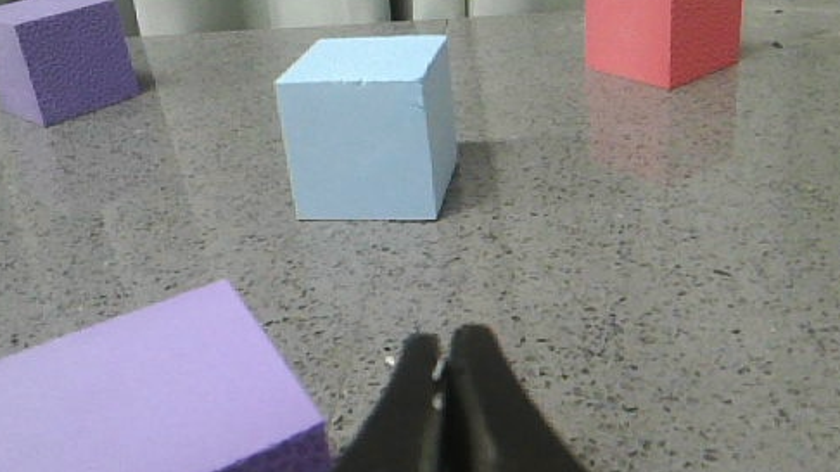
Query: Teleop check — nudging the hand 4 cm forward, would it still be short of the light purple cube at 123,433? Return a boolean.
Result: false
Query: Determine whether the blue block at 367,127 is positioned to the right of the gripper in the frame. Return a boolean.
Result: false
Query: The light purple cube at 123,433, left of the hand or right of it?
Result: left
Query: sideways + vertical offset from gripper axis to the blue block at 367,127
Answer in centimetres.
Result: left by 3.5, down by 3.3
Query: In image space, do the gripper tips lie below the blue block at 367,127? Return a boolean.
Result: true
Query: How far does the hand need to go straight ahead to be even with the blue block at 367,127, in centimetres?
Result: 21.9
